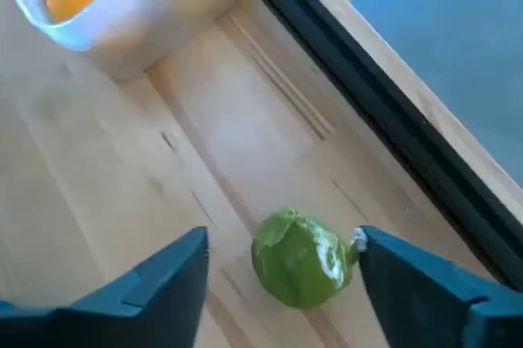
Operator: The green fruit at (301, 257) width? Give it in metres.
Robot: 0.048 metres
